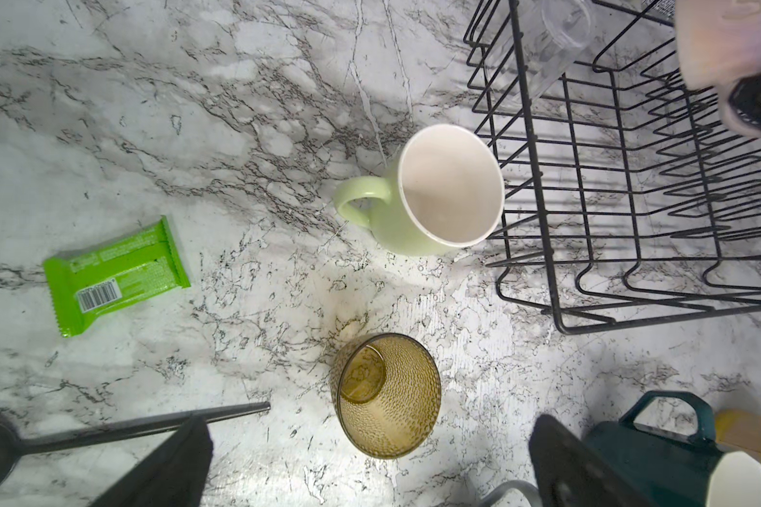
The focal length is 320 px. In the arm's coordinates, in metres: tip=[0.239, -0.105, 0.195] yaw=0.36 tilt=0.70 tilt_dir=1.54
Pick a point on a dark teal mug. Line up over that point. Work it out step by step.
Dark teal mug: at (709, 485)
Spot straight below the gripper: (294, 354)
Gap right in the picture ≈ 0.296 m
Gap up in the picture ≈ -0.087 m
Picture right, in the arm's axes = (cos(yaw), sin(yaw)) = (cos(0.36), sin(0.36)) = (0.936, 0.352)
Picture up, in the arm's axes = (-sin(yaw), cos(yaw)) = (-0.352, 0.936)
Move = gap right × picture right + gap up × picture up = 0.296 × (0.936, 0.352) + (-0.087) × (-0.352, 0.936) = (0.308, 0.023) m
New position = tip + move = (0.239, -0.105) + (0.308, 0.023) = (0.547, -0.082) m
Length of the move = √(0.308² + 0.023²) = 0.309 m
Lined up to begin with (within 0.02 m)? 0.309 ≥ 0.02, so no
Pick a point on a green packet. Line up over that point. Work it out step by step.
Green packet: at (104, 280)
Spot straight below the gripper: (294, 354)
Gap right in the picture ≈ -0.136 m
Gap up in the picture ≈ 0.054 m
Picture right, in the arm's axes = (cos(yaw), sin(yaw)) = (cos(0.36), sin(0.36)) = (0.936, 0.352)
Picture up, in the arm's axes = (-sin(yaw), cos(yaw)) = (-0.352, 0.936)
Move = gap right × picture right + gap up × picture up = -0.136 × (0.936, 0.352) + 0.054 × (-0.352, 0.936) = (-0.146, 0.003) m
New position = tip + move = (0.239, -0.105) + (-0.146, 0.003) = (0.093, -0.102) m
Length of the move = √((-0.146)² + 0.003²) = 0.146 m
Lined up to begin with (within 0.02 m)? 0.146 ≥ 0.02, so no
